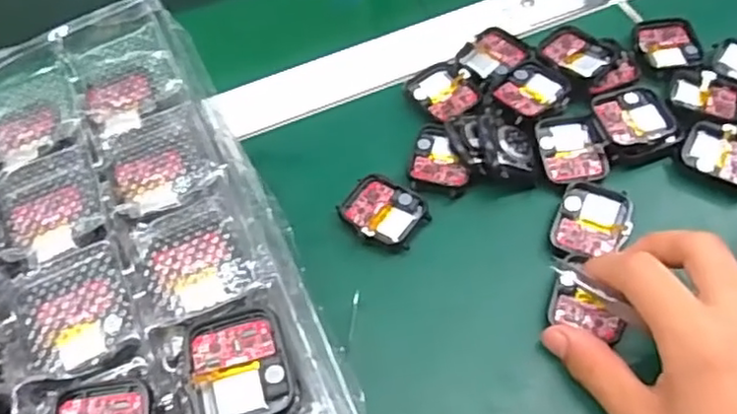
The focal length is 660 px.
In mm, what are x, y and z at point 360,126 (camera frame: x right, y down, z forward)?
(-5, -49, 403)

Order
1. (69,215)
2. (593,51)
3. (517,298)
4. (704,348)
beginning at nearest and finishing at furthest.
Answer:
(704,348) < (69,215) < (517,298) < (593,51)

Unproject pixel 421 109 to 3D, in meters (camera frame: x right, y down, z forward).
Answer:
(0.032, -0.059, 0.405)

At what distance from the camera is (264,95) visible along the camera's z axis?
1.378 feet

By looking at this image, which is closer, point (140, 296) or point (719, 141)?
point (140, 296)

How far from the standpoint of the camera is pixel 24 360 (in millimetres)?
258

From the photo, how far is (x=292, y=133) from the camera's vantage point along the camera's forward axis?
1.318ft

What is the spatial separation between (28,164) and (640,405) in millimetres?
296

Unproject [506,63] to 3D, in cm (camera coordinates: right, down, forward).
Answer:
(8.8, -9.2, 42.3)

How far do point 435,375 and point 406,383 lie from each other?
1.5 centimetres

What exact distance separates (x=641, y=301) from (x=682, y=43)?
214 millimetres

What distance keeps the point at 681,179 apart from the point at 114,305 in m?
0.31

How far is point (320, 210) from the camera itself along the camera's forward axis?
37.3cm

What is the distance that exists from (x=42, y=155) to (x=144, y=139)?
0.05 metres

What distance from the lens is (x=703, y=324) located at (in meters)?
0.27

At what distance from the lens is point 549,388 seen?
0.32 meters

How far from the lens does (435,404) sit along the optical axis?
31.9 cm

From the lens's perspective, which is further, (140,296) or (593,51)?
(593,51)

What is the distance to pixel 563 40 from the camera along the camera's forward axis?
16.44 inches

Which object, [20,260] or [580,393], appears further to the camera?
[580,393]

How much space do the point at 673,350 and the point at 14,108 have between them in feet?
1.06

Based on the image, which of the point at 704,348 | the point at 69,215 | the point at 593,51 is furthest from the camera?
the point at 593,51

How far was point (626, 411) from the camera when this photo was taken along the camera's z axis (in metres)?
0.29
